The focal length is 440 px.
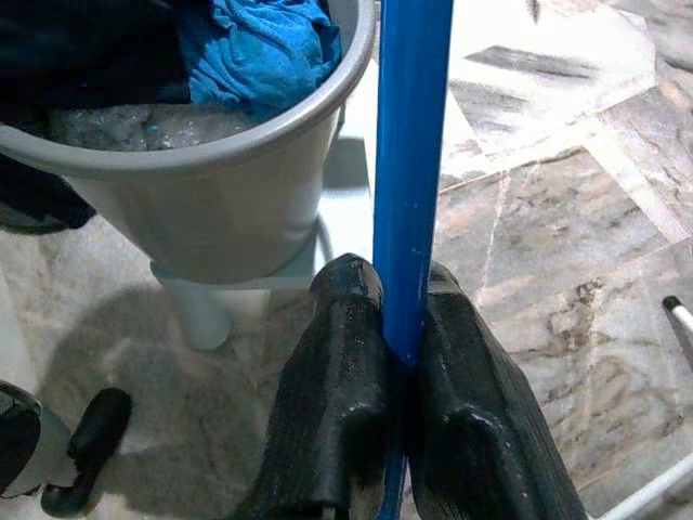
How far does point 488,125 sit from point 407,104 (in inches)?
42.46

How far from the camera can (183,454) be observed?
70.4cm

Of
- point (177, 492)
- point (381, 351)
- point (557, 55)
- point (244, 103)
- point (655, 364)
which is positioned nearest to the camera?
point (381, 351)

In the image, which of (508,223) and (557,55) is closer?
(508,223)

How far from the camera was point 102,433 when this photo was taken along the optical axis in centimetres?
67.7

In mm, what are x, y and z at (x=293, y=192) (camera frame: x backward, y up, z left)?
(-390, 55, 44)

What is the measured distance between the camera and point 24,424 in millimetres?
427

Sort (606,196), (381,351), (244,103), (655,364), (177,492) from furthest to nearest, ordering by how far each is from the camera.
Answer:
(606,196), (655,364), (177,492), (244,103), (381,351)

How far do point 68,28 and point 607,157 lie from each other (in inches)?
43.18

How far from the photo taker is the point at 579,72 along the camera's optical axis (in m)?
1.142

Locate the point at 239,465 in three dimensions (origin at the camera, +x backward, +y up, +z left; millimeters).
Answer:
(-704, -336, 166)

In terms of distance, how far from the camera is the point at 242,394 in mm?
747

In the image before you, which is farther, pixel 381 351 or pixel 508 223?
pixel 508 223

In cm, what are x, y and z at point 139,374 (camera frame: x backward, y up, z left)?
(-74.9, -20.3, 34.7)

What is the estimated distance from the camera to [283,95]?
1.186ft

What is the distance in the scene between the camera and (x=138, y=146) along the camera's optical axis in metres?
0.303

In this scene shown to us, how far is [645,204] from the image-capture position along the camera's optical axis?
3.213ft

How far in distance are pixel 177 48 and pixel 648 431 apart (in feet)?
3.040

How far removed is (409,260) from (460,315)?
14mm

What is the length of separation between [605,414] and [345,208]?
0.609 meters

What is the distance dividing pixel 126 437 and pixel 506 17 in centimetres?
133.3

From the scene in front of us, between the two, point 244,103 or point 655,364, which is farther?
point 655,364

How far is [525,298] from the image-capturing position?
863mm
